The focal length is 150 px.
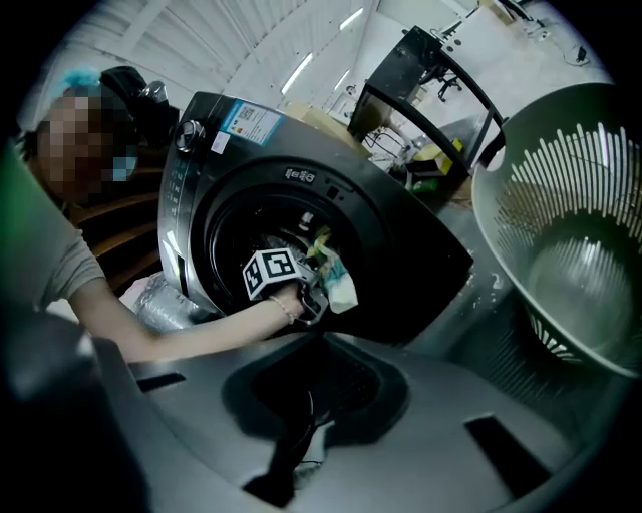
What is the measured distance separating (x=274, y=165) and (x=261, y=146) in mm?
40

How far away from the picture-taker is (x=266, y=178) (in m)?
0.247

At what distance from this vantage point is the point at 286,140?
213 millimetres

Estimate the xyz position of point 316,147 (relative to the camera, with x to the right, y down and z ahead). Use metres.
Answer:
(-0.012, -0.186, 0.221)

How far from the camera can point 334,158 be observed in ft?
0.753

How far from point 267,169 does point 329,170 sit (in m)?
0.111

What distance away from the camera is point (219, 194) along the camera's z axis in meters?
0.258

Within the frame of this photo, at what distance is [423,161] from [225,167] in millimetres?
809

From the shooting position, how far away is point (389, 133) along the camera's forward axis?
79.6cm

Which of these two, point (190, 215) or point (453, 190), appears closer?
point (190, 215)

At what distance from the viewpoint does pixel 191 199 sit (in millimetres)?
250

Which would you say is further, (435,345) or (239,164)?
(435,345)

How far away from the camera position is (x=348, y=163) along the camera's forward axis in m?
0.234

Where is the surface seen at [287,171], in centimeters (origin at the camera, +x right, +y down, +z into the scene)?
(-6.4, -15.2, 24.2)

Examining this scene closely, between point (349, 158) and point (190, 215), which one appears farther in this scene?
point (190, 215)

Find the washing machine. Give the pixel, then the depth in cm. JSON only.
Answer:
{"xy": [301, 189], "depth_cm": 25.9}

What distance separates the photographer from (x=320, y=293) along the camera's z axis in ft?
0.998

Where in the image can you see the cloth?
[335, 281]

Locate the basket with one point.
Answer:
(501, 229)

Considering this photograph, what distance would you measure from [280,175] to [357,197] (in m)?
0.145
